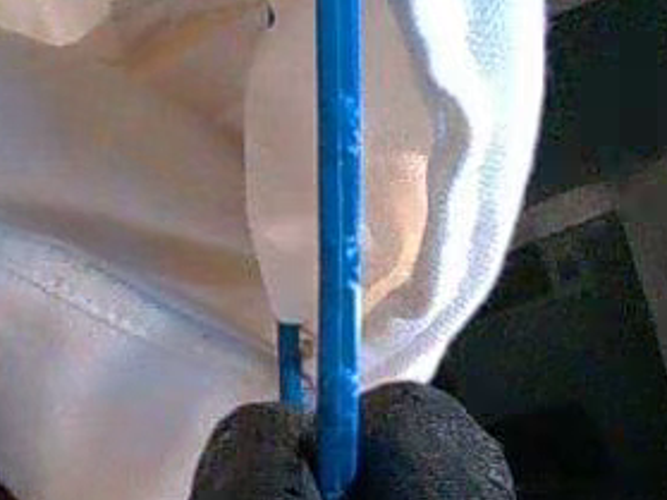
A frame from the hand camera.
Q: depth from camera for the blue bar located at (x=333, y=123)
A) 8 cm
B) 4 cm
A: A) 8 cm
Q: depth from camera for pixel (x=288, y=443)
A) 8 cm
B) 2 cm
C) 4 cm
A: A) 8 cm
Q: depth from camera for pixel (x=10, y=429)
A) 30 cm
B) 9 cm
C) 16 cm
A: C) 16 cm
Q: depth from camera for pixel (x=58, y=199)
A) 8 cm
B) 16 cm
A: B) 16 cm
